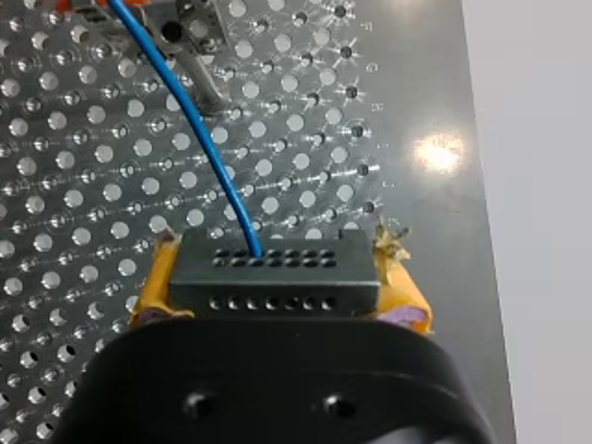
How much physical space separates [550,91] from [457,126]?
0.067 meters

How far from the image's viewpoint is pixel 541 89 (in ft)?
1.118

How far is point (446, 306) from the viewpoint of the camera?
331 mm

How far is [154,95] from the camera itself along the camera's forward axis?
292mm

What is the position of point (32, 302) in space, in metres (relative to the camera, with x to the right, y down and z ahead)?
(-0.142, 0.043, 0.295)

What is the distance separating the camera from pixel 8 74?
0.934 feet

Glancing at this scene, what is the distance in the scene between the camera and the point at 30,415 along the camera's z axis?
0.982 feet

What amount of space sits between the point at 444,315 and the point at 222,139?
16.5 centimetres

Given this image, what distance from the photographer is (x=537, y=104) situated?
341 millimetres

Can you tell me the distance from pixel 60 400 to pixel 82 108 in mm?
159

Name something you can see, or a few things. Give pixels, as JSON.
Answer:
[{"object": "orange-tipped clip post", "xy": [193, 34]}, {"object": "thin blue cable", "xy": [202, 134]}]

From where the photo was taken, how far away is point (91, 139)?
291 millimetres

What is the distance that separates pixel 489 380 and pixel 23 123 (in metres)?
0.300

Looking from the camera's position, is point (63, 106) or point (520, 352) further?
point (520, 352)

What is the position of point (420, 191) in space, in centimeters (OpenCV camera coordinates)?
(7.2, -1.8, 32.4)

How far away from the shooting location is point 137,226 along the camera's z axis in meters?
0.297
